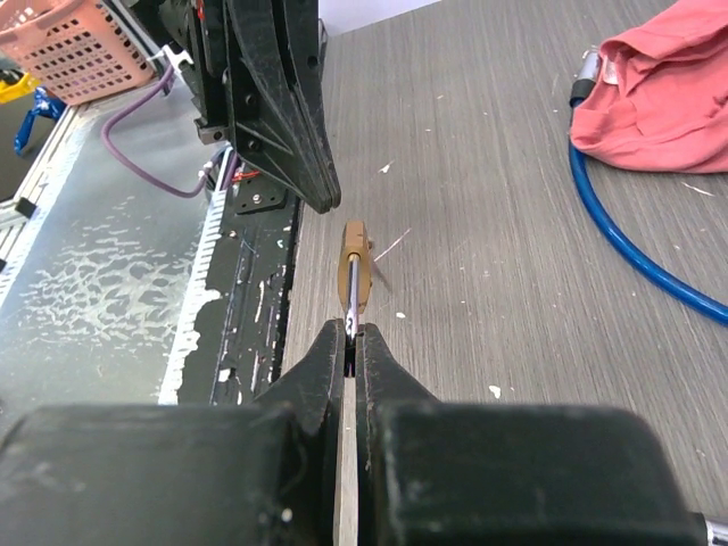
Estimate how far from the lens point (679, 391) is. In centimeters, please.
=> 30.1cm
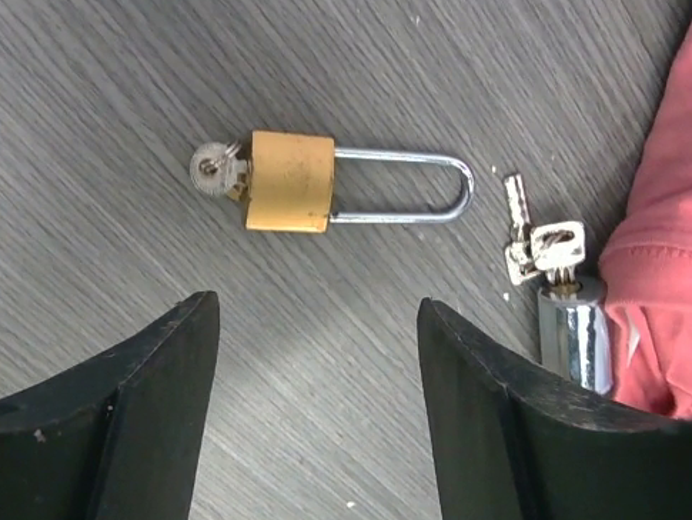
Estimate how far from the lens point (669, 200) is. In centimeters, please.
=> 18.7cm
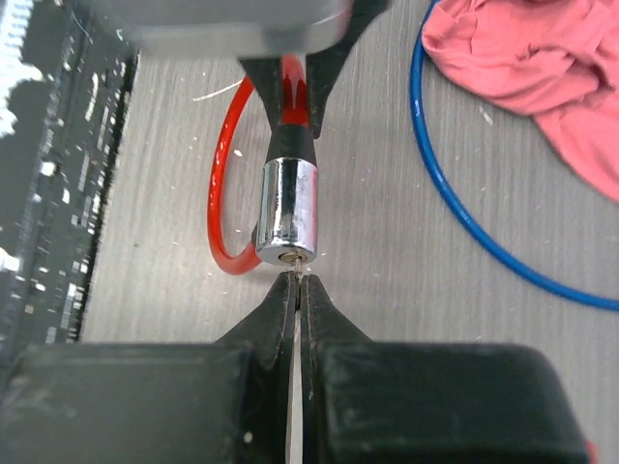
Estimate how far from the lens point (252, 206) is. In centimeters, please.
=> 37.6cm
